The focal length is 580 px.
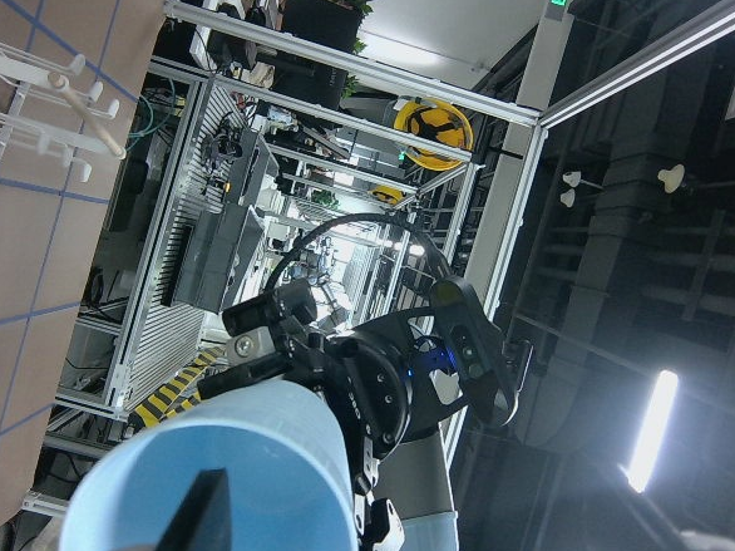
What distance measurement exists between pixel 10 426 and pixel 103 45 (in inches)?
30.23

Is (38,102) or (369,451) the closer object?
(369,451)

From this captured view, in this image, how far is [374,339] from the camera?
1.075ft

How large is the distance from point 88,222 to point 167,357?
4.577 ft

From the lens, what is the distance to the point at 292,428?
16.0 cm

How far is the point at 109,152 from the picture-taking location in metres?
0.832

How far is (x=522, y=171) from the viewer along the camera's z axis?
4.675ft

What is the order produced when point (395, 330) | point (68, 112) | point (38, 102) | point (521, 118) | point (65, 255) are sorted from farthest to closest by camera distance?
point (521, 118), point (65, 255), point (68, 112), point (38, 102), point (395, 330)

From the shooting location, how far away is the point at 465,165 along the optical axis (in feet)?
7.064

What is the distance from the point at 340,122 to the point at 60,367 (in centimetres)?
116.0

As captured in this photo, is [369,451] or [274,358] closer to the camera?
[274,358]

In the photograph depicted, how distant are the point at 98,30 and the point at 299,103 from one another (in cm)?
95.4

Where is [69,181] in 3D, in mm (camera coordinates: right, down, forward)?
(-568, -180, 1100)

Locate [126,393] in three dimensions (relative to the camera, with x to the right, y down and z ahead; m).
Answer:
(-0.846, 0.414, 2.033)

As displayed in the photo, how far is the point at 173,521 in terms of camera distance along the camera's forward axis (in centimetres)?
11.9

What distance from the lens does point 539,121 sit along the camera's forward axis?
4.555 feet

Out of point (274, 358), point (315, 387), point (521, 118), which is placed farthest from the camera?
point (521, 118)

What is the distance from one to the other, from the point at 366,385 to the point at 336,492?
0.158 meters

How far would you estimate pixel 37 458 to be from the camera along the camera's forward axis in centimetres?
133.8

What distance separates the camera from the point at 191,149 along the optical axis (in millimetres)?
1969

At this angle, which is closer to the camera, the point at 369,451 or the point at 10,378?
the point at 369,451

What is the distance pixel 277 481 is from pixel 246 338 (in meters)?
0.062

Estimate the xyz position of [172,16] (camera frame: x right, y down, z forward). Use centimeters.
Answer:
(-44.9, -59.5, 132.6)
